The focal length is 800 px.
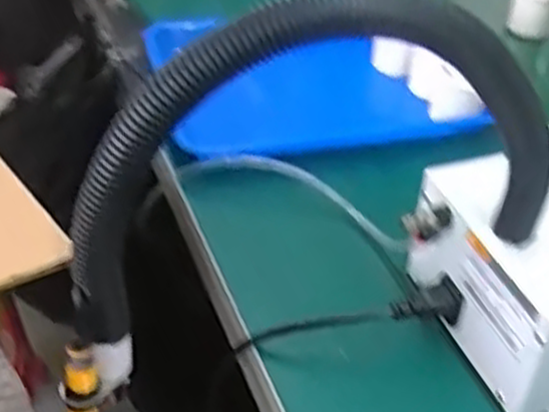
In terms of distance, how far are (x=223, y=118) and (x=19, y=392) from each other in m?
0.364

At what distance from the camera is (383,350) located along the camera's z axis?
55.9 cm

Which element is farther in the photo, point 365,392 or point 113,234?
point 365,392

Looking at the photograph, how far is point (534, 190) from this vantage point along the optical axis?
0.501 meters

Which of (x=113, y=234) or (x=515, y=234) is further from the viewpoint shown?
(x=515, y=234)

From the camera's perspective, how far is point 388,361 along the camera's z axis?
0.559m

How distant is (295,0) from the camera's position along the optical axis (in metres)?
0.401

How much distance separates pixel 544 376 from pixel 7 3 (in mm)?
1128

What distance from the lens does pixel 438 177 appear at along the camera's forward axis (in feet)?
1.880

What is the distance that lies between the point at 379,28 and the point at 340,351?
0.240m

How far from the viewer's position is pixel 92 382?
0.492 meters

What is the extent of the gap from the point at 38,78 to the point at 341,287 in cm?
48.2

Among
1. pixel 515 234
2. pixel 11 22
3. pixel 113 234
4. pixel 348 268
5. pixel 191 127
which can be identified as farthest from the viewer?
pixel 11 22

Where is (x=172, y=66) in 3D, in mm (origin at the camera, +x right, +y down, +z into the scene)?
(-51, -70, 407)

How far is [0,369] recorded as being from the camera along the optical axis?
0.835 m

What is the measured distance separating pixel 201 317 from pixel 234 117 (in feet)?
0.964

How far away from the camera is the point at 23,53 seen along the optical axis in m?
1.467

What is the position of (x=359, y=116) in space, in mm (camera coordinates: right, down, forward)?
(101, -106, 957)

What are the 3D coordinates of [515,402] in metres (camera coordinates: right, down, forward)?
(0.159, 0.130, 0.522)

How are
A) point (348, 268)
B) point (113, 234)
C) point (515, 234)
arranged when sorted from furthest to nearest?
point (348, 268), point (515, 234), point (113, 234)

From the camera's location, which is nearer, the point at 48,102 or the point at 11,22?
the point at 48,102

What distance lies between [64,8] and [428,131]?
0.848m

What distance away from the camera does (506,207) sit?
1.681 ft
